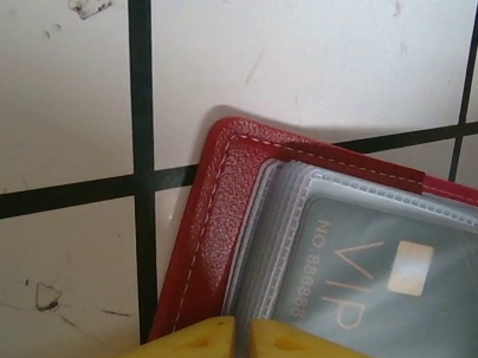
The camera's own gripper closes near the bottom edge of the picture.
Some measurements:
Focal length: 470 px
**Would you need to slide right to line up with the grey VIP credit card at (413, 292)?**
yes

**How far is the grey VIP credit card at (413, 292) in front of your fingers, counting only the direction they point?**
It's 0.012 meters.

